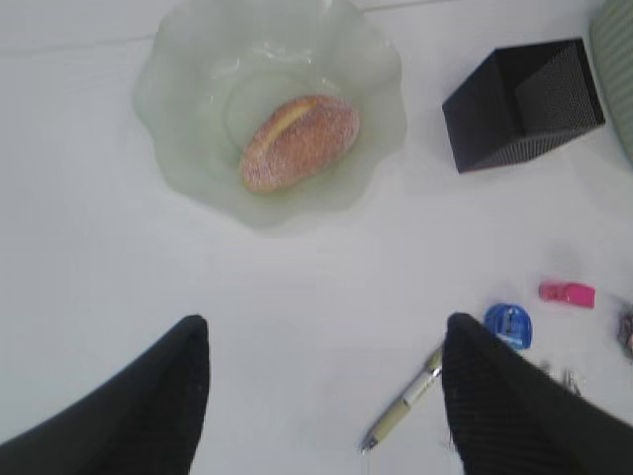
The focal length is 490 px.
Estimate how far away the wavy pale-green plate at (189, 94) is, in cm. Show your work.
True size ≈ 21.3 cm
Edge pixels: (136, 114), (405, 114)
Size in the image = 405 - 136 = 269 px
Distance = focal length * true size / size in the image = 490 * 21.3 / 269 = 38.8 cm
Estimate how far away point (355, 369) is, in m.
0.41
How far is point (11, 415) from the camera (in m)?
0.39
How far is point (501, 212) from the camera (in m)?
0.45
